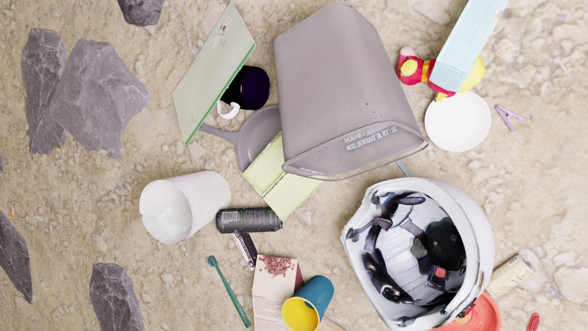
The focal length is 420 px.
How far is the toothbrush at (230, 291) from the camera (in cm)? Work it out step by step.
Opposite edges: (209, 256), (248, 327)
Actual size across the view ≈ 19.2 cm
Size in the image = √((248 − 209)² + (327 − 256)²) = 81 px
Distance = focal length × actual size / size in the image = 420 × 19.2 / 81 = 99.6 cm
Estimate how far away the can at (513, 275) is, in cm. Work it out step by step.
Opposite edges: (486, 290), (529, 261)
Actual size across the view ≈ 9.0 cm
Size in the image = √((529 − 486)² + (290 − 261)²) = 52 px
Distance = focal length × actual size / size in the image = 420 × 9.0 / 52 = 72.7 cm
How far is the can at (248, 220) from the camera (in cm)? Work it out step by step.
Opposite edges: (215, 224), (282, 221)
Actual size across the view ≈ 14.1 cm
Size in the image = √((282 − 215)² + (224 − 221)²) = 67 px
Distance = focal length × actual size / size in the image = 420 × 14.1 / 67 = 88.4 cm
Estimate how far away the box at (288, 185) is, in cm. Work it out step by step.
Opposite edges: (260, 153), (303, 202)
Actual size across the view ≈ 12.9 cm
Size in the image = √((303 − 260)² + (202 − 153)²) = 65 px
Distance = focal length × actual size / size in the image = 420 × 12.9 / 65 = 83.4 cm
